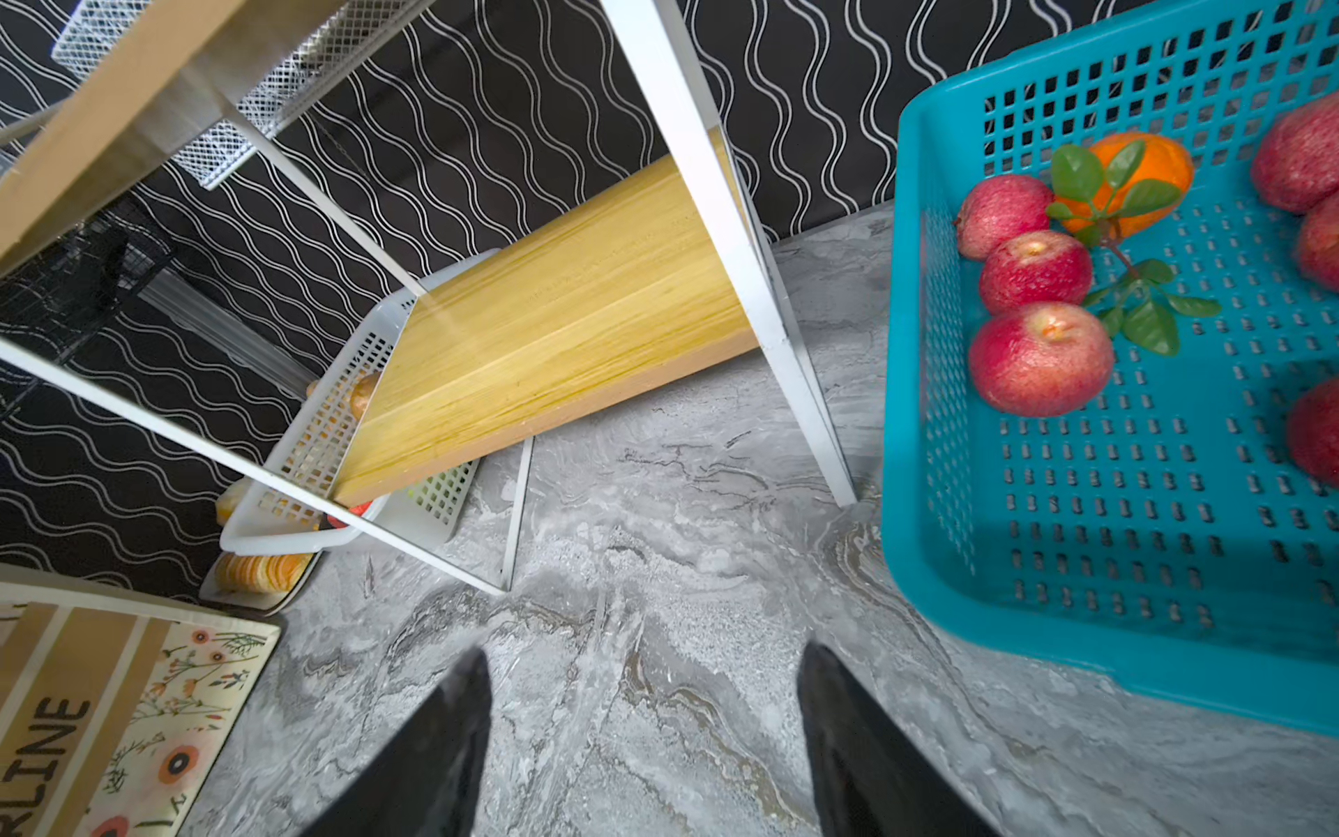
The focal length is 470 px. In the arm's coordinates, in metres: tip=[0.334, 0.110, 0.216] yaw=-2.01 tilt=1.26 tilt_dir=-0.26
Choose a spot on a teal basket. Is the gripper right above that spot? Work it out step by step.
Teal basket: at (942, 508)
Spot straight below the gripper: (835, 785)
Offset right in the image ≈ 0.084 m
Offset up in the image ≈ 0.086 m
Image right, in the arm's axes = (cos(yaw), sin(yaw)) = (cos(-2.01), sin(-2.01)) = (-0.425, -0.905)
Image up, in the arm's axes = (-sin(yaw), cos(yaw)) = (0.905, -0.425)
Move = offset right × image right + offset up × image up = 0.084 × (-0.425, -0.905) + 0.086 × (0.905, -0.425) = (0.042, -0.113) m
Goal = tip + move = (0.334, 0.110) + (0.042, -0.113) = (0.376, -0.003) m
Length of the move = √(0.042² + (-0.113)²) = 0.121 m
Lined up (within 0.02 m)? 0.121 ≥ 0.02, so no
